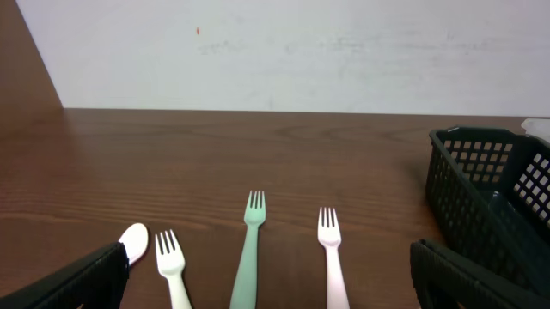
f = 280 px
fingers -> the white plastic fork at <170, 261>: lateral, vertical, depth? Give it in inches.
left by 4.3 inches, down by 6.0 inches and forward by 5.4 inches
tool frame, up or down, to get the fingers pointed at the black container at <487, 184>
down
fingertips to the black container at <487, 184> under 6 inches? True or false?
false
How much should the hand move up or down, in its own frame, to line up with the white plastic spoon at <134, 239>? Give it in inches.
down by 5.9 inches
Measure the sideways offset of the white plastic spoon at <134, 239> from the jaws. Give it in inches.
left by 6.3 inches
